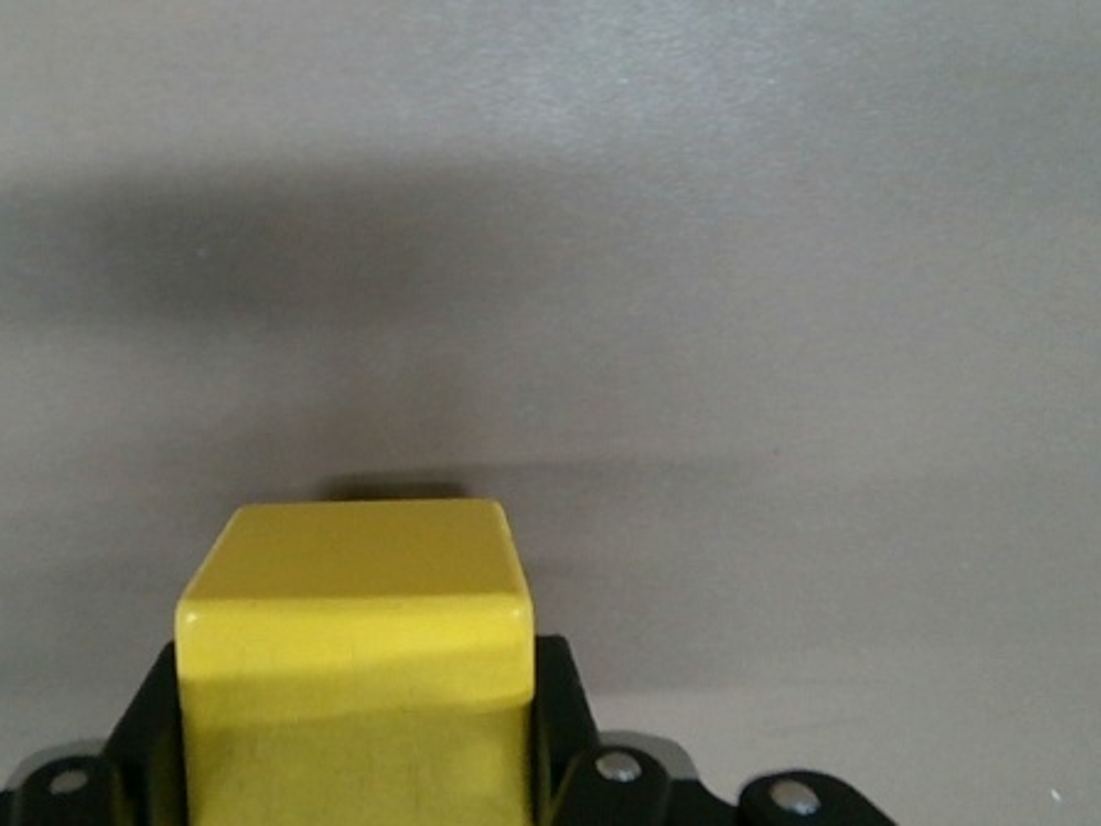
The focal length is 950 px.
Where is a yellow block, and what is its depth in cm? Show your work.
Location: (355, 635)
Edge pixels: (186, 716), (528, 708)
Span in the image = √((528 − 186)² + (716 − 708)²) = 342 px
Actual span ≈ 4.7 cm
Distance from the camera = focal length × actual span / span in the image = 950 × 4.7 / 342 = 13.1 cm
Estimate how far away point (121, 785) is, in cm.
11.8
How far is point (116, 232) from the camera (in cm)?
17.6
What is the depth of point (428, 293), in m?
0.178
